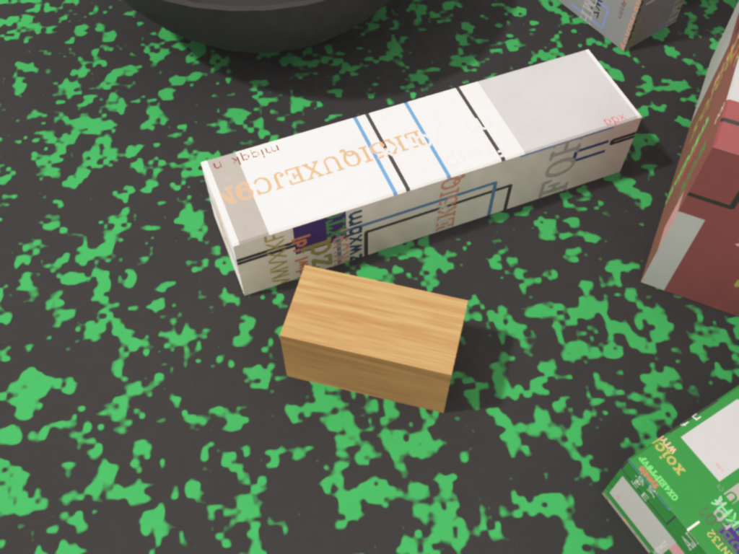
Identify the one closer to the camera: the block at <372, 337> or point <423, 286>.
The block at <372, 337> is closest.
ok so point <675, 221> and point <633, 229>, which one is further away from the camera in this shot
That's point <633, 229>.
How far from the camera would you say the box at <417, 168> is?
The depth is 32.6cm.
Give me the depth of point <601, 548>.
It's roughly 28.3cm from the lens.
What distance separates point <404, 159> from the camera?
I'd estimate 32.9cm.
